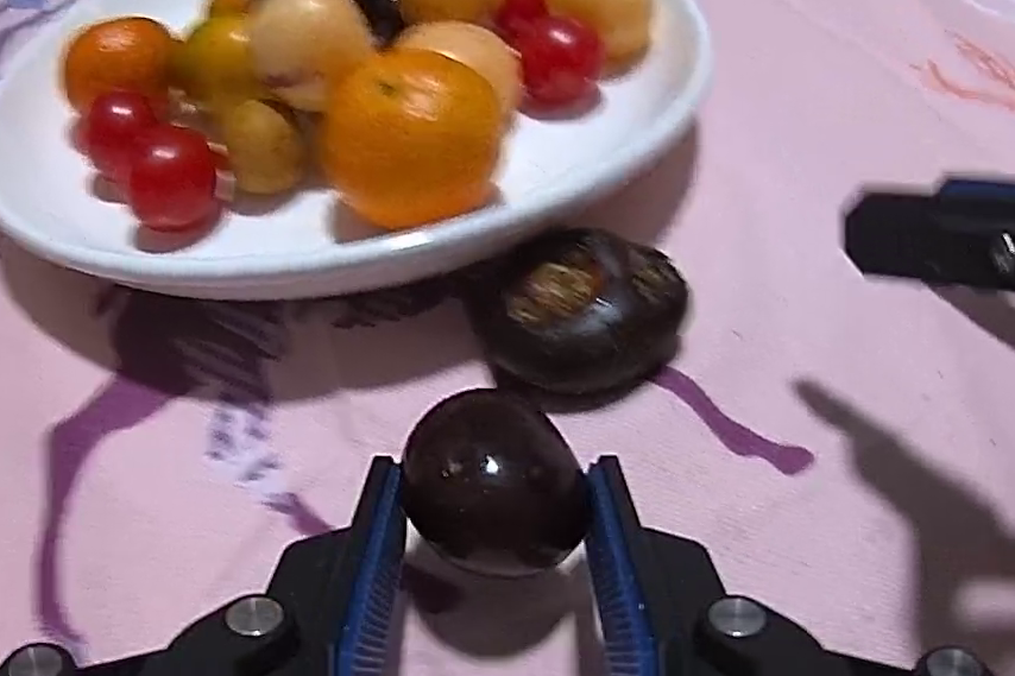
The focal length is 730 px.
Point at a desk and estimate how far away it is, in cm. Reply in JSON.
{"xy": [861, 89], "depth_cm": 26.4}
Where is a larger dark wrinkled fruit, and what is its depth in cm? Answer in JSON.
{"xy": [578, 309], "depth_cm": 16.1}
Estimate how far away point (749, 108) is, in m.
0.252
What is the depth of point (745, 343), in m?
0.177
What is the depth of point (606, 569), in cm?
9.5
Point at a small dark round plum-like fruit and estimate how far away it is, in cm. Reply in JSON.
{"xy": [495, 496], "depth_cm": 10.6}
